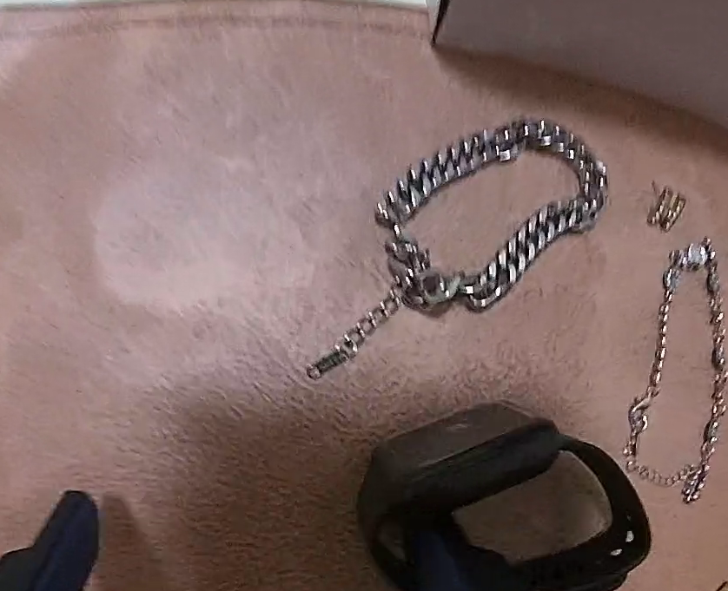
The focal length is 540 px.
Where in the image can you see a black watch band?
(513,462)

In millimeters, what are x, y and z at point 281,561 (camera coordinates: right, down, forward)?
(-18, 65, 117)

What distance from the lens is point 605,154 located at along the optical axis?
147 mm

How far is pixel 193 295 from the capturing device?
12.4 cm

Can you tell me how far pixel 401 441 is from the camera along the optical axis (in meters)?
0.122

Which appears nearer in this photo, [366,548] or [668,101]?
[366,548]

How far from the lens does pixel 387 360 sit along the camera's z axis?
12.8cm

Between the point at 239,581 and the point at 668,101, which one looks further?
the point at 668,101

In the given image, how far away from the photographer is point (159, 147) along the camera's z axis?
0.129 metres

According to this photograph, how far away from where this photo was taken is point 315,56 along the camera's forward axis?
0.139 m

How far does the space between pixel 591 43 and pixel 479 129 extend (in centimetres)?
4.7

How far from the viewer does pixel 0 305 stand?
116mm

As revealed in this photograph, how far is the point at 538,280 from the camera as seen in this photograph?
5.39 inches

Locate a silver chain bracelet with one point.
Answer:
(492, 228)

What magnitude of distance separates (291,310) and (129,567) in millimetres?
77

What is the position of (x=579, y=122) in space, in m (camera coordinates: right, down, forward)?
(0.067, -0.053, 0.147)

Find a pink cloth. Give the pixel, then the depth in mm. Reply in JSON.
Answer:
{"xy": [37, 306], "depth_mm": 118}

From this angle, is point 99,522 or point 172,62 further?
point 172,62

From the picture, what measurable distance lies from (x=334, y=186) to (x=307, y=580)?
0.099 meters
